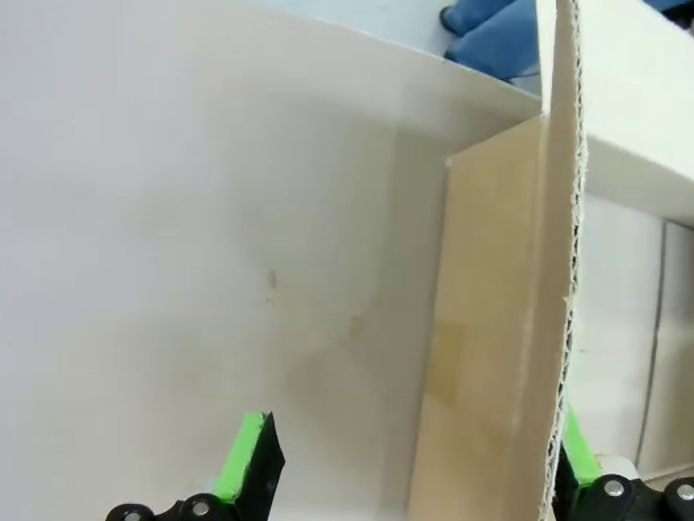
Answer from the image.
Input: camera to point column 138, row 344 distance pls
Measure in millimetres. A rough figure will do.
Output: 250 mm
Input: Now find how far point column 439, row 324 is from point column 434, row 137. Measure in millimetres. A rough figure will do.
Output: 121 mm
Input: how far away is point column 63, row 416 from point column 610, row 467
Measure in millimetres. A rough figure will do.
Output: 272 mm
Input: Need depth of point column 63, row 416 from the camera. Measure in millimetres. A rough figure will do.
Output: 235 mm
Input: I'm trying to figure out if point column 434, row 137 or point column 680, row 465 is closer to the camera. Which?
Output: point column 434, row 137
